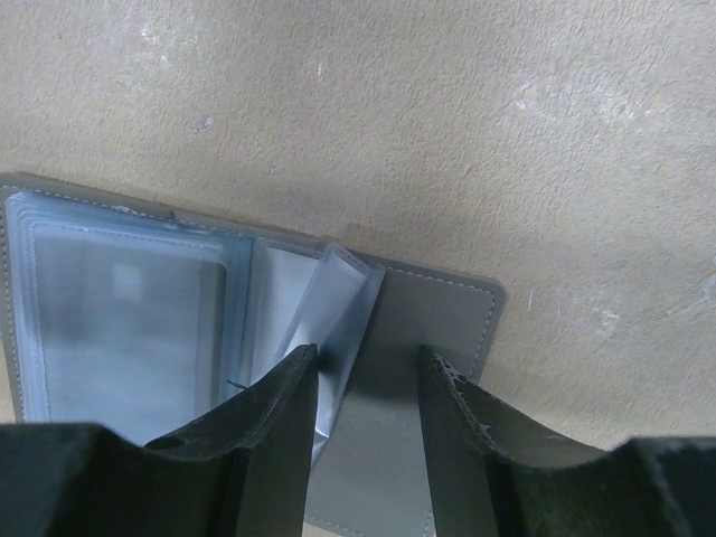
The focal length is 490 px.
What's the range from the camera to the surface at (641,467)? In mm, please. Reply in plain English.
It's about 32 mm away.
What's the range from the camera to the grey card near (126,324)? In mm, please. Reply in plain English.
It's about 151 mm away.
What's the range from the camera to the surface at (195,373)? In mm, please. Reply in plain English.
It's about 155 mm away.
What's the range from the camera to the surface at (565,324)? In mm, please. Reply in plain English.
It's about 142 mm away.
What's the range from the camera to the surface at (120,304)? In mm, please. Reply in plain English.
It's about 149 mm away.
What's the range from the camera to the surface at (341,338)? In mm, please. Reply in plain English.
It's about 149 mm away.
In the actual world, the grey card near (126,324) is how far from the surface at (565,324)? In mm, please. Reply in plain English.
I get 133 mm.
